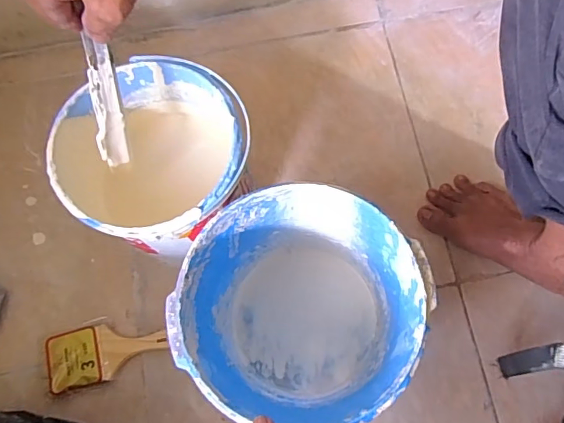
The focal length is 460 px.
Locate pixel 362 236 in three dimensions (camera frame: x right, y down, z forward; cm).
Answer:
(8.4, 2.5, 46.9)

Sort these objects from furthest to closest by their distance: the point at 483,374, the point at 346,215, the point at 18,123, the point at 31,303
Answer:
the point at 18,123, the point at 31,303, the point at 483,374, the point at 346,215

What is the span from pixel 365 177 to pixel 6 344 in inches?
19.21

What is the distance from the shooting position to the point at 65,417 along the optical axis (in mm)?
545

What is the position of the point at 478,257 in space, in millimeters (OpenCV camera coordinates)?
(252, 59, 573)

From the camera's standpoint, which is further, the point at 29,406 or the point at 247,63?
the point at 247,63

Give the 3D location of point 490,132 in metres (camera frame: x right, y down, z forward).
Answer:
(0.289, -0.109, 0.622)

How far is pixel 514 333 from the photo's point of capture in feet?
1.773

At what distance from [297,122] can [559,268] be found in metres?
0.377

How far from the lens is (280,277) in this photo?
58.5 cm

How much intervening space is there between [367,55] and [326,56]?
59 millimetres

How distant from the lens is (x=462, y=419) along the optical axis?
52.1 cm

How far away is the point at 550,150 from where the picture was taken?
33.2cm

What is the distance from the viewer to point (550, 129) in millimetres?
315

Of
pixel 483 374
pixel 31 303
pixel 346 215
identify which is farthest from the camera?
pixel 31 303

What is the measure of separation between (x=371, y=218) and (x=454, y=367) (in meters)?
0.254

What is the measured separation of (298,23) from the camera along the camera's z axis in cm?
69.2

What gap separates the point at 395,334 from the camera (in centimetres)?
45.0

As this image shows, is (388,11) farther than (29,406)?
Yes

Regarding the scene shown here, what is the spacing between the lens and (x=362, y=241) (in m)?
0.484

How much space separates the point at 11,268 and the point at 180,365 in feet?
1.132

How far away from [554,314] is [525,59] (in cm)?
36.9
